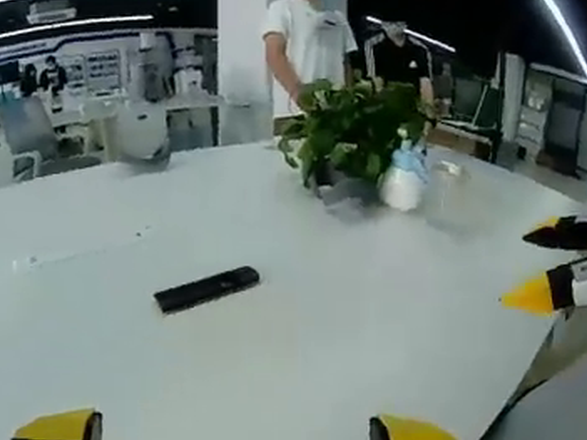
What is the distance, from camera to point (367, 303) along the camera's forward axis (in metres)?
0.47

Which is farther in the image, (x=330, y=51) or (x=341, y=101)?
(x=330, y=51)

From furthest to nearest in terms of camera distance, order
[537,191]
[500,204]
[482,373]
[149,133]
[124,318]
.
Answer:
1. [149,133]
2. [537,191]
3. [500,204]
4. [124,318]
5. [482,373]

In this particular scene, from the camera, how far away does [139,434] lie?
0.26m

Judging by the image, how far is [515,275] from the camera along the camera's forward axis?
0.57 m

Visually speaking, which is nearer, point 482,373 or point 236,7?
point 482,373

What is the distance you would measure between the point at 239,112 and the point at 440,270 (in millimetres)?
2664

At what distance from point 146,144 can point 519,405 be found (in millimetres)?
2612

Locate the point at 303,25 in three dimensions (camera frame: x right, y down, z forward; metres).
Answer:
(0.078, -0.918, 1.500)

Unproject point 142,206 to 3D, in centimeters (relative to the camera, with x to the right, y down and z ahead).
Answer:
(-33.0, -3.2, 72.9)

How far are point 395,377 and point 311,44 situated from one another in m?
1.55

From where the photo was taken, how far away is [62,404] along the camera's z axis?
0.859 ft

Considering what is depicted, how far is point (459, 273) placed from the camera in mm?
561

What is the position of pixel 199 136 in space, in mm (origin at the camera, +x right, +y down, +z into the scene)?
(-829, -764, 3052)

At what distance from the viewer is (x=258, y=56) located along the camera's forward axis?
2562 millimetres

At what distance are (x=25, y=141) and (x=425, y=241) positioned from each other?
7.016 feet

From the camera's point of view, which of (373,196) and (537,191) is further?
(537,191)

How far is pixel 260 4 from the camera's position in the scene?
2346 millimetres

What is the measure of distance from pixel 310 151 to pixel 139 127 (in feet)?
6.54

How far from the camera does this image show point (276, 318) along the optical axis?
43.3 centimetres

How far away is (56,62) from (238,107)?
9.599 ft

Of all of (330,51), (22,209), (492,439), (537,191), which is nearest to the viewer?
(492,439)

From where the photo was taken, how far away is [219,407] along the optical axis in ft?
0.98
